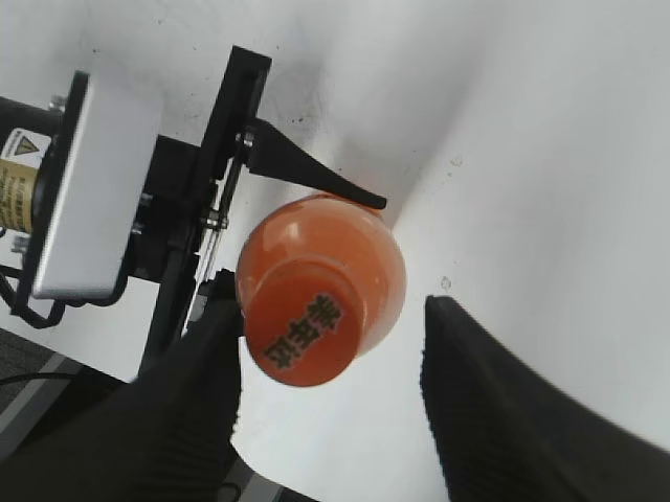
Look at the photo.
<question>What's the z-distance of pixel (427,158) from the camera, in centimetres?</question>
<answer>Its depth is about 35.5 cm.</answer>
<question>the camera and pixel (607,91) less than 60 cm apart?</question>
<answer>Yes</answer>
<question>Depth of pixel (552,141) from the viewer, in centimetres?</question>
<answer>Estimated at 34.6 cm.</answer>
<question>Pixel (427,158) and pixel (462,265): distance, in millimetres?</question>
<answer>I get 78 mm.</answer>
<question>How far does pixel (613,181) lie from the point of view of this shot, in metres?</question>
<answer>Approximately 0.344 m.</answer>
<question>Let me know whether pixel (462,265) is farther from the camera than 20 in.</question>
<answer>No</answer>
